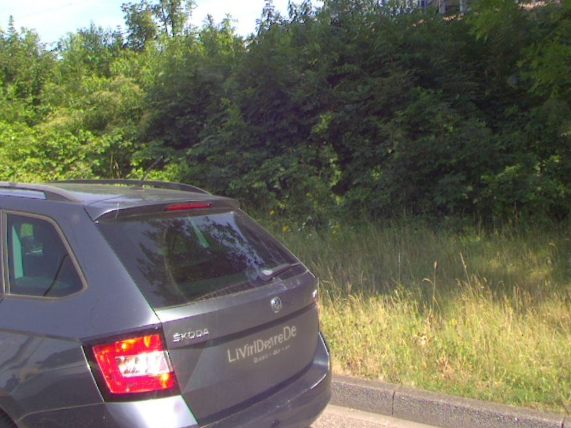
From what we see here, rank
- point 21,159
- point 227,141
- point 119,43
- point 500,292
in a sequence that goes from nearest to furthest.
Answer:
point 500,292 < point 227,141 < point 21,159 < point 119,43

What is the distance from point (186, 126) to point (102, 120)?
2353 millimetres

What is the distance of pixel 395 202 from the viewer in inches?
403

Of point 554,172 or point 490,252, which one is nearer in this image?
point 490,252

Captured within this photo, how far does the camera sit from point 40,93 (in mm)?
22585

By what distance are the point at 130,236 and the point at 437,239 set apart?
22.2ft

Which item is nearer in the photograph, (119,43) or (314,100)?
(314,100)

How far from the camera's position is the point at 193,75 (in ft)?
41.5

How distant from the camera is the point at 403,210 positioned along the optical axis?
10.3 metres

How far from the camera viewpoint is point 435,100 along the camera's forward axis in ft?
38.1

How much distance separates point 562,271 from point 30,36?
20089 millimetres

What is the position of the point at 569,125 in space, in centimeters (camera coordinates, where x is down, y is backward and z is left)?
(-136, -1021, -451)

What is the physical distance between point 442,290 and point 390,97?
18.4ft

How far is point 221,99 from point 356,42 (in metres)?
3.07

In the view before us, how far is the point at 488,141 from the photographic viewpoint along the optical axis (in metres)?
9.71

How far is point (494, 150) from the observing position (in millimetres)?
10170

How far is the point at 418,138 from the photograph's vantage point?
37.3 ft

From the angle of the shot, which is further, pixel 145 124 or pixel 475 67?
pixel 145 124

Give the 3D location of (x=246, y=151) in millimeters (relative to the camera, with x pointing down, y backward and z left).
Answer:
(-1102, -11594, 714)

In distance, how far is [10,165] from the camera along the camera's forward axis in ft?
42.0

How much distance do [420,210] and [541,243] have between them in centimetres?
197

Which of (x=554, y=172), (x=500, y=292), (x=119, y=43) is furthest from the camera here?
(x=119, y=43)

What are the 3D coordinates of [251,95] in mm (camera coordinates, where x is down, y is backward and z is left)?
(-2172, -12026, 658)
